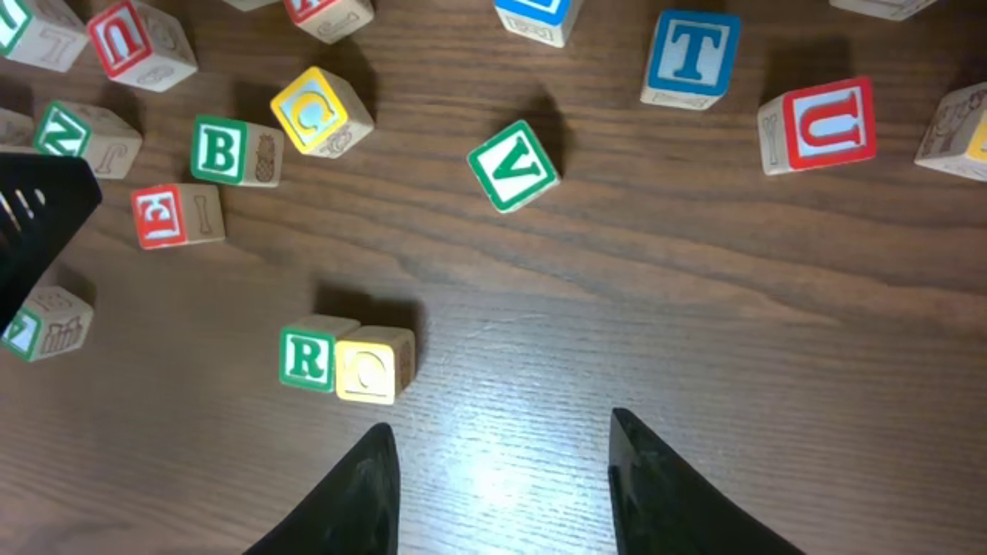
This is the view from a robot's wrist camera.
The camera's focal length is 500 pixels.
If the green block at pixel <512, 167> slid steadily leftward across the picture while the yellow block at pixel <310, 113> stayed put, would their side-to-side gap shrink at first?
yes
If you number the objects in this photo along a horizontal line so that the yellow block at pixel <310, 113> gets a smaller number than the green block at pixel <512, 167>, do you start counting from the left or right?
left
